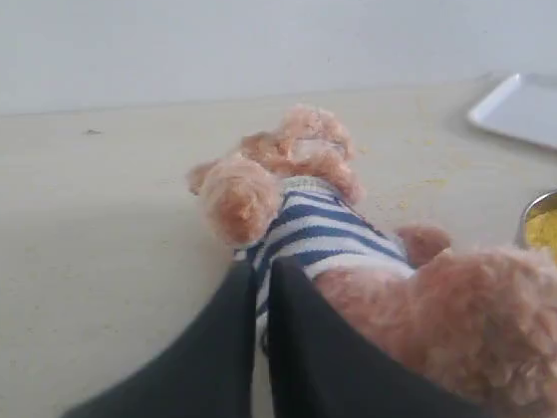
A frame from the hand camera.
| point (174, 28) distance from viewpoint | 24 inches |
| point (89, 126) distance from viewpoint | 24 inches |
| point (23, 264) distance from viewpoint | 16 inches |
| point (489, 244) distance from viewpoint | 16 inches |
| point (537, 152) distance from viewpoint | 21 inches |
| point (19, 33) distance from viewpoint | 24 inches |
